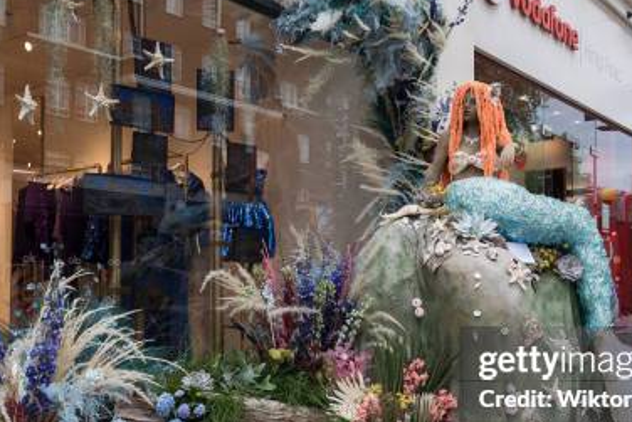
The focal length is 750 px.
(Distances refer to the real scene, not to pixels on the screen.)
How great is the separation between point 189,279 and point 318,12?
86.2 inches

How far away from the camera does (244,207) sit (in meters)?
5.94

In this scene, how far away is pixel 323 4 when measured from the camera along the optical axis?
18.5ft

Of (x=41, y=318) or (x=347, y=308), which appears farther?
(x=347, y=308)

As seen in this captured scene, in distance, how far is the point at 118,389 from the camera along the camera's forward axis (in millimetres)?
3969

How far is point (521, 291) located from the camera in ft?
13.5

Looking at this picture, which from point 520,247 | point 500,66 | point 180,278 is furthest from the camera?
point 500,66

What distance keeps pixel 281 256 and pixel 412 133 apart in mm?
1411

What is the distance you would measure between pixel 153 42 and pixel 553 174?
5.31 metres

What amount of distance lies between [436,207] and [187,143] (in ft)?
6.71

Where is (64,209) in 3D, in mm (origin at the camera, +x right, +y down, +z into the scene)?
(-1652, -5, 5081)

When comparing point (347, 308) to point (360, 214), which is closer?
point (347, 308)

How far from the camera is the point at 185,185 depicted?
18.6 ft

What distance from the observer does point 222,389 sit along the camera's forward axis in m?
4.34

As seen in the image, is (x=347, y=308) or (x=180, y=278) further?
(x=180, y=278)

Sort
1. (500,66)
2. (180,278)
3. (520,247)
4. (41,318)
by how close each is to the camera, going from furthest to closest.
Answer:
(500,66) > (180,278) > (520,247) > (41,318)

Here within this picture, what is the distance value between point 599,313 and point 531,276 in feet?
1.73

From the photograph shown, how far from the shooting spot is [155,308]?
531 centimetres

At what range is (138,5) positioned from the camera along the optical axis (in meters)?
5.39

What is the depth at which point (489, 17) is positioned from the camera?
292 inches

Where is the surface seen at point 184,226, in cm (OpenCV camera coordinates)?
(-97, 12, 562)

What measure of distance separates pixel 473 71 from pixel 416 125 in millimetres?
1468

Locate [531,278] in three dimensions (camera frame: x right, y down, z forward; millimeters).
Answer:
(1244, 386, 4233)
